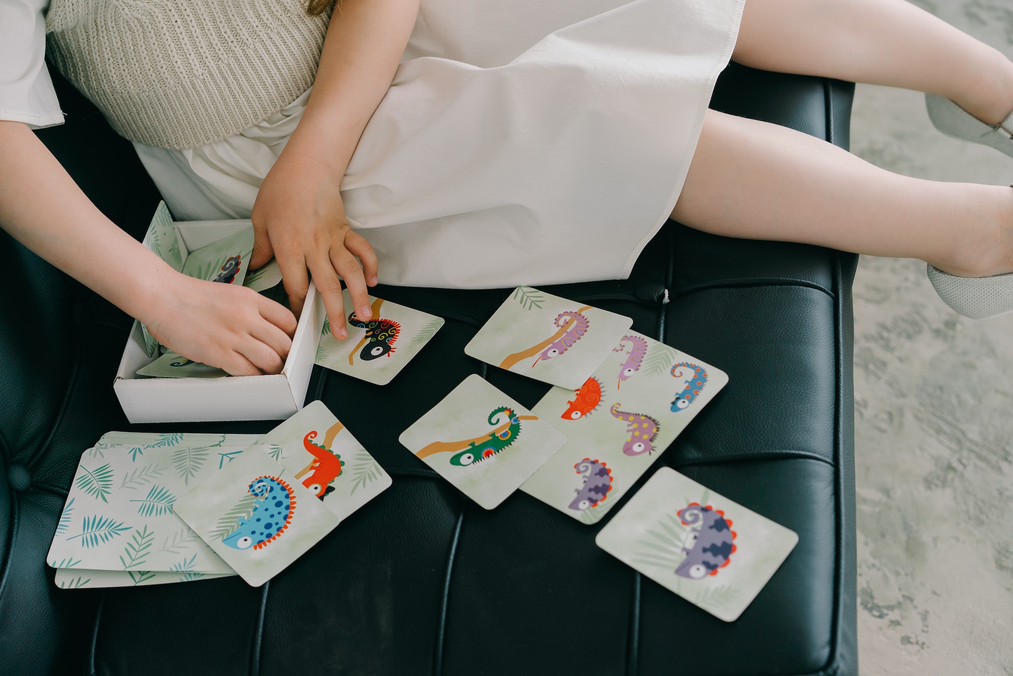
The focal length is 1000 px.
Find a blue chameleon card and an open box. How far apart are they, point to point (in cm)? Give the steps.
Blue chameleon card: at (698, 542), depth ≈ 56.2 cm
Open box: at (226, 388), depth ≈ 63.5 cm
Offset across the image ≈ 29.8 cm
Depth offset = 63.5 - 56.2 = 7.3 cm
Straight-line distance = sqrt(offset across the image^2 + depth offset^2) = sqrt(29.8^2 + 7.3^2) = 30.7 cm
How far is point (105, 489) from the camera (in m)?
0.62
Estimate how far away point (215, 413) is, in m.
0.66
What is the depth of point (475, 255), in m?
0.70
